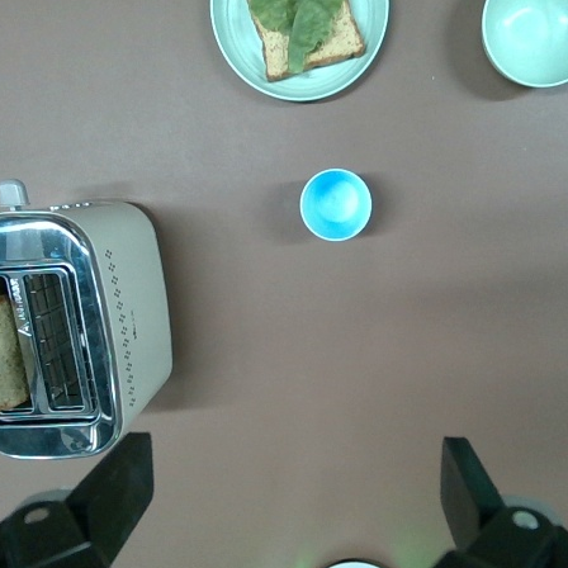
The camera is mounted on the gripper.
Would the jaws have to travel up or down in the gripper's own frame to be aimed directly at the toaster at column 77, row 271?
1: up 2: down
1
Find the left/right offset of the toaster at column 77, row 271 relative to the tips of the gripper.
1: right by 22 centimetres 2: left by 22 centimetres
2
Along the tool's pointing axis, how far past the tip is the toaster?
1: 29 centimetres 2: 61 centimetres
1
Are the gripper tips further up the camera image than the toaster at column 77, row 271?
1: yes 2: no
2
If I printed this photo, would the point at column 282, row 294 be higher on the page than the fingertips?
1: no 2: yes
2
